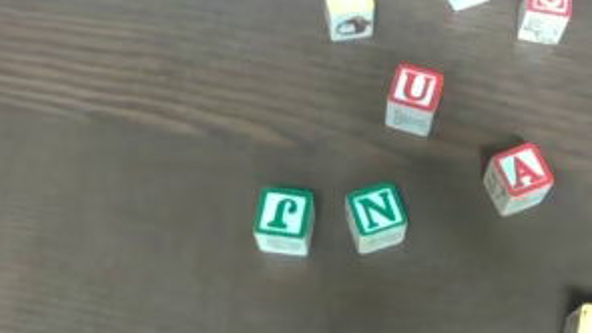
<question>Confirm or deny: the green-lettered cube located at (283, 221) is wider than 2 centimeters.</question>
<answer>yes</answer>
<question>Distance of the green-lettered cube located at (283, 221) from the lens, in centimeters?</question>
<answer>about 37.2 centimeters</answer>
